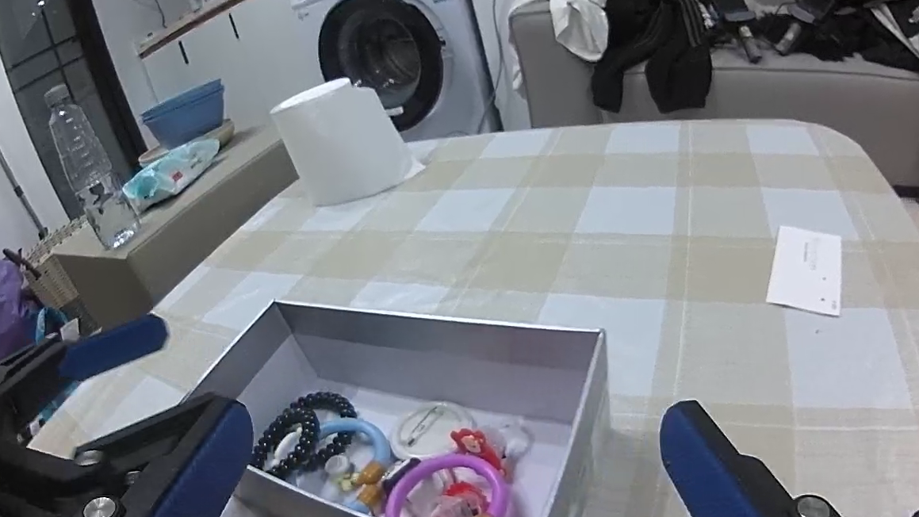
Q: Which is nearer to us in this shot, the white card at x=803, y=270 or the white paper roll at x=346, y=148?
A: The white card
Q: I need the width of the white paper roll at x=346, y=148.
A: 11.8cm
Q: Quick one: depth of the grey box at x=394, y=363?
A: 24.4cm
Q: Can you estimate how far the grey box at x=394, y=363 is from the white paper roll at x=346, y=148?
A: 32.0cm
